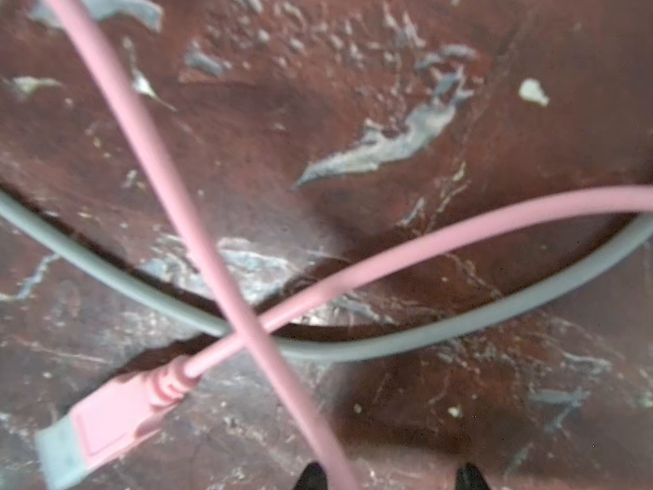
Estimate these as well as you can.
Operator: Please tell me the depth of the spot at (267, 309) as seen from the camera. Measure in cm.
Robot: 9.7 cm, roughly.
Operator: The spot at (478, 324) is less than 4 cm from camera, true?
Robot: no
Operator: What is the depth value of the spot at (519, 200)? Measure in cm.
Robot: I'd say 7.6 cm.
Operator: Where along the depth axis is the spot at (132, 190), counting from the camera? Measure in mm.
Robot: 96 mm, roughly.
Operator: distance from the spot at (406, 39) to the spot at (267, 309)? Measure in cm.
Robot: Best guess: 6.1 cm.
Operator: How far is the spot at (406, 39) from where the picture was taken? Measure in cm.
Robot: Its depth is about 7.3 cm.
